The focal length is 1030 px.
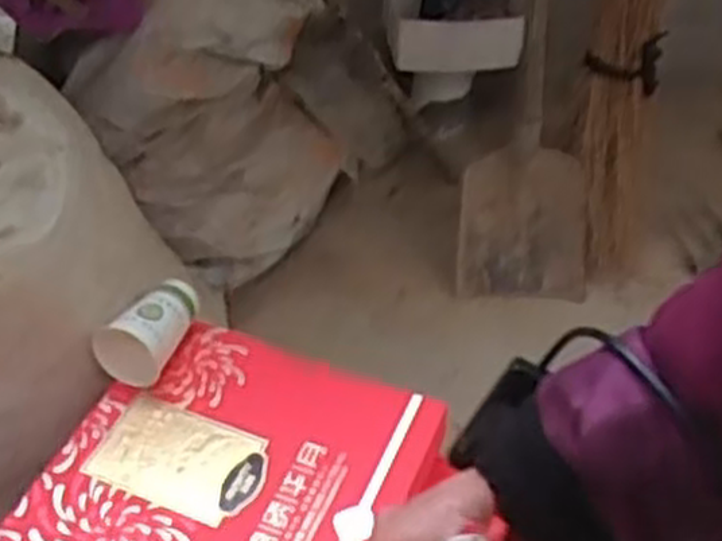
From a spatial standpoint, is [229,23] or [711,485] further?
[229,23]

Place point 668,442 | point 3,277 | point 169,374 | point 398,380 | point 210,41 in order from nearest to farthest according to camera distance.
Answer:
point 668,442 < point 3,277 < point 169,374 < point 210,41 < point 398,380

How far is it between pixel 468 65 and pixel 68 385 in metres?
1.012

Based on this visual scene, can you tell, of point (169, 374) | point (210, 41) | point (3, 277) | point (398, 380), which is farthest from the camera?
point (398, 380)

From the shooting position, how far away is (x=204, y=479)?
1.070m

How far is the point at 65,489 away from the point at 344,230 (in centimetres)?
86.3

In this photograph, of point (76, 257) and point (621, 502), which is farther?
point (76, 257)

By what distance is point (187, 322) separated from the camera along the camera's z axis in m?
1.146

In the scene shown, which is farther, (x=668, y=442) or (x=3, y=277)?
(x=3, y=277)

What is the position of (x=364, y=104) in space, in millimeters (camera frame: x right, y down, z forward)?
(6, -291, 1810)

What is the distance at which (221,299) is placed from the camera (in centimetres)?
163.8

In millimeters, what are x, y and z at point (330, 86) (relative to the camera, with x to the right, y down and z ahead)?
(-50, -307, 1729)

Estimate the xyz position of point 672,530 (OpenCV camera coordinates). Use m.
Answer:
(0.135, 0.113, 0.443)

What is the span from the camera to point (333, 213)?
1.816 metres

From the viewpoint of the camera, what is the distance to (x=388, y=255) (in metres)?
1.857

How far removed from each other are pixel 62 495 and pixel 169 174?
59.2 centimetres

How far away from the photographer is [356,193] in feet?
6.080

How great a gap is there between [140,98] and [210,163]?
173 mm

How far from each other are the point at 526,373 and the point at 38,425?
2.432 ft

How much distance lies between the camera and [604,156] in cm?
184.6

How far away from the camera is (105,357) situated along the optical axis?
1141 mm

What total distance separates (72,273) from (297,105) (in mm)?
682

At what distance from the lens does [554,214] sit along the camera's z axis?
5.951ft
